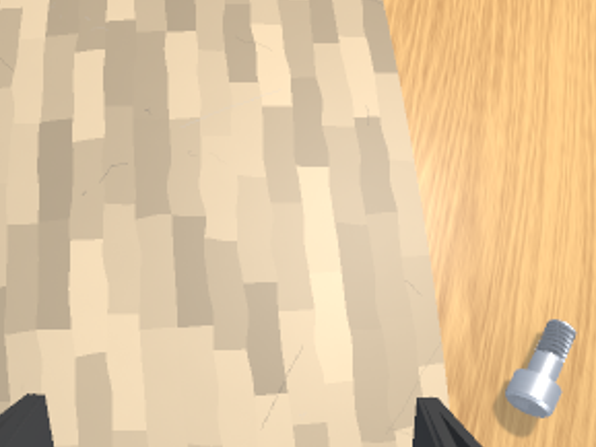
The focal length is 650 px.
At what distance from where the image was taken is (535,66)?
14.16 inches

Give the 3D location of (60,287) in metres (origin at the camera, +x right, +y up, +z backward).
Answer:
(-0.103, -0.026, -0.269)

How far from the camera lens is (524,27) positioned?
0.369 meters

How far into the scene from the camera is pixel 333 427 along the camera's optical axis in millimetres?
270

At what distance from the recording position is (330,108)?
0.322 m

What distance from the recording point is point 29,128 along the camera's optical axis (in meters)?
0.290

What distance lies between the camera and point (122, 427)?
0.834ft

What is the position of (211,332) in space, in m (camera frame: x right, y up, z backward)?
(-0.037, -0.047, -0.274)

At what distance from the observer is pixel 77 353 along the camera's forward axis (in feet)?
0.856

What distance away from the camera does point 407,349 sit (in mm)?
288

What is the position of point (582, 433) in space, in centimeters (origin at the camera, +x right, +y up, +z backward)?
(14.4, -10.2, -29.2)

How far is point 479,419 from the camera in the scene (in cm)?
28.5
